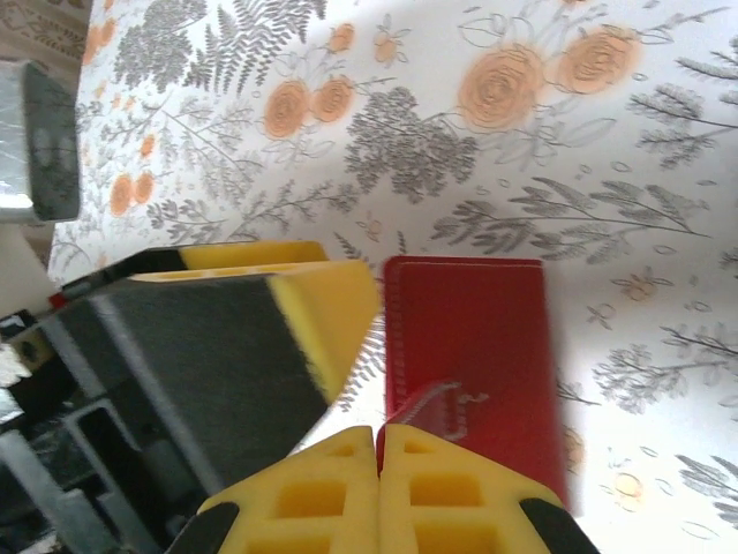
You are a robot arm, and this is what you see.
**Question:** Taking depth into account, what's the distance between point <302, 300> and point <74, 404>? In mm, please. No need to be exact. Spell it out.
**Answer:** Sixty millimetres

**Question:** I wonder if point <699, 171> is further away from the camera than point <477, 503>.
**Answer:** Yes

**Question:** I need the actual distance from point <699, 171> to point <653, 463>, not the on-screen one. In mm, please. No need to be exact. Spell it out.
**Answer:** One hundred eight millimetres

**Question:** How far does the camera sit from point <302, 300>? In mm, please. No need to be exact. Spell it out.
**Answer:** One hundred three millimetres

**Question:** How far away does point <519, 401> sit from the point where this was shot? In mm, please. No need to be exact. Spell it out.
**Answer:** One hundred fifty-six millimetres

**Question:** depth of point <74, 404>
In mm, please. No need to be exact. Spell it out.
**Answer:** One hundred six millimetres

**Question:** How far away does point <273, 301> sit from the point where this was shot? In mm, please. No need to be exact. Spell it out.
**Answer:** One hundred one millimetres

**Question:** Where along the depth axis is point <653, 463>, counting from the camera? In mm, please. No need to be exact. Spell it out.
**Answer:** One hundred sixty-one millimetres

